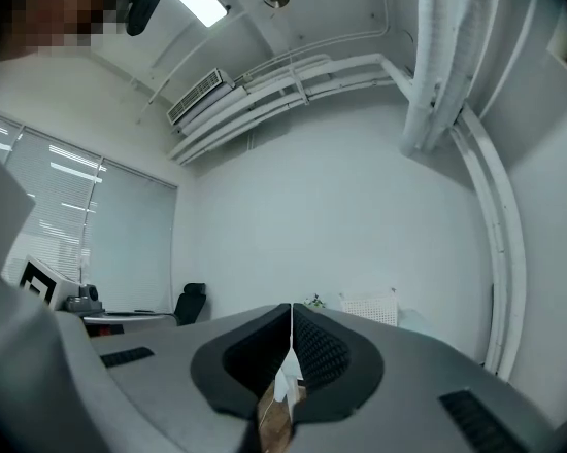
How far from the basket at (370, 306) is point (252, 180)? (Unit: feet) 5.5 ft
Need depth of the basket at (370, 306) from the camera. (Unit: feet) 2.6 ft
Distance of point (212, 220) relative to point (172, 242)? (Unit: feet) 2.1 ft
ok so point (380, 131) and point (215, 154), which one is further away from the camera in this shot point (215, 154)
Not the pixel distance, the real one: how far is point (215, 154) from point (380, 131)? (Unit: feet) 7.4 ft
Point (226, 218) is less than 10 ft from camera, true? yes
